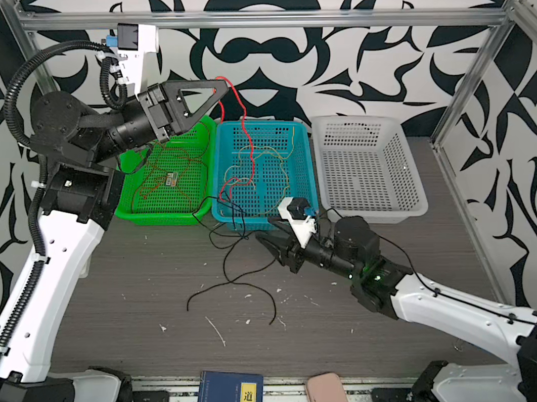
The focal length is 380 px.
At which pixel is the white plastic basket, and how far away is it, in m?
(367, 168), 1.163 m
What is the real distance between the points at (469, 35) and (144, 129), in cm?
96.8
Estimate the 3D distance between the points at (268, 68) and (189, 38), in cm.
23.4
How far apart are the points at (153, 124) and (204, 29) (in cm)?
64.3
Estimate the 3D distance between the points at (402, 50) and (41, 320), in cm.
104.3
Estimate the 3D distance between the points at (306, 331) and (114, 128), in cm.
63.4
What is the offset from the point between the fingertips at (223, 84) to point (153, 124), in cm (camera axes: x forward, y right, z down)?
-4.1, -8.1, 5.8
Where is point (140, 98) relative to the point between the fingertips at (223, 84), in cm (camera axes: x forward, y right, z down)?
-4.9, -9.5, 2.8
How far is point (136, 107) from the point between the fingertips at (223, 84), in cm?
11.4
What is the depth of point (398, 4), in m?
0.95
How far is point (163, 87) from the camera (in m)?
0.47
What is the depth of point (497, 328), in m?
0.47
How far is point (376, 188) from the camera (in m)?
1.11
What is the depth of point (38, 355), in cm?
40.7
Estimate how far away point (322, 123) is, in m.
1.17
